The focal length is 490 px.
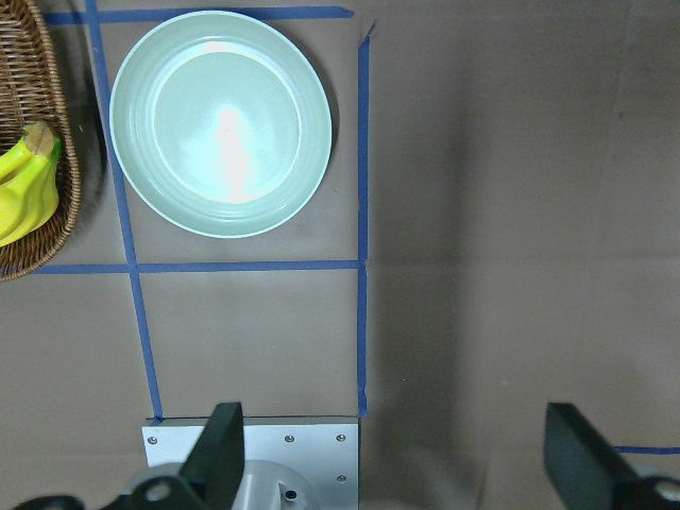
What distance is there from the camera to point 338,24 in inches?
17.33

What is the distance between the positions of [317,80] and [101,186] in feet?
0.78

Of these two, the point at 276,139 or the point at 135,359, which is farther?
the point at 135,359

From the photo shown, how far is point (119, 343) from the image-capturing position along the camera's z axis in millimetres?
540

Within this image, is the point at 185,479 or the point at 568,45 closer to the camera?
the point at 185,479

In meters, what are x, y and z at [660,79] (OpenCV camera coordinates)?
(0.298, -0.167, 0.461)

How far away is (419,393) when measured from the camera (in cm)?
56.6

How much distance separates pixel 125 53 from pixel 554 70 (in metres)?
0.39

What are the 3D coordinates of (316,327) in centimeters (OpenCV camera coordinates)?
(-2.9, 7.7, 53.7)

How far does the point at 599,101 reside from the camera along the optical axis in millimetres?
466

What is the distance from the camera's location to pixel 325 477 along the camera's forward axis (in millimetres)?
594

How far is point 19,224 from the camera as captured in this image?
414mm

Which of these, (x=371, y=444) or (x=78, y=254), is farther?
(x=371, y=444)

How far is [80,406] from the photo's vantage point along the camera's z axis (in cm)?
56.5

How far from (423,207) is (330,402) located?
0.25 metres

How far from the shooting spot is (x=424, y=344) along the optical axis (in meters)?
0.55

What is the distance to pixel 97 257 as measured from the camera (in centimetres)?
50.8

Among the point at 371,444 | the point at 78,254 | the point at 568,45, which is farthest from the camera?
the point at 371,444

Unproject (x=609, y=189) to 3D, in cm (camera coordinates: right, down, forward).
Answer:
(26.7, -6.7, 49.3)

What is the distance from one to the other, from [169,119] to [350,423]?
37.9cm

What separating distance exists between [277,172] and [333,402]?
0.27m

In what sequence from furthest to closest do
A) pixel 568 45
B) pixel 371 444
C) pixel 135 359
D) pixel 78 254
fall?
pixel 371 444 > pixel 135 359 > pixel 78 254 > pixel 568 45

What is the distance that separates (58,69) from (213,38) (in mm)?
148
